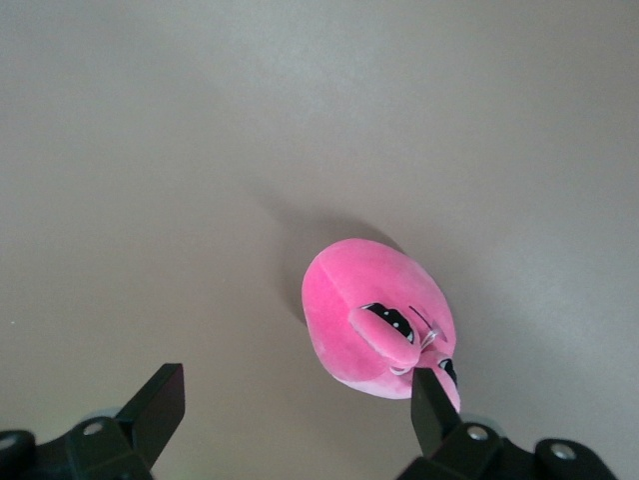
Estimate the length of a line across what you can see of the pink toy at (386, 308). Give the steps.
Actual size ≈ 14.3 cm
Edges: (372, 394), (396, 251)
Size in the image = √((396 - 372)² + (394 - 251)²) = 145 px
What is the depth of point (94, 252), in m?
0.512
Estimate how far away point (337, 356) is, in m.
0.369
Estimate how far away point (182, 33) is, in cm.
43.8
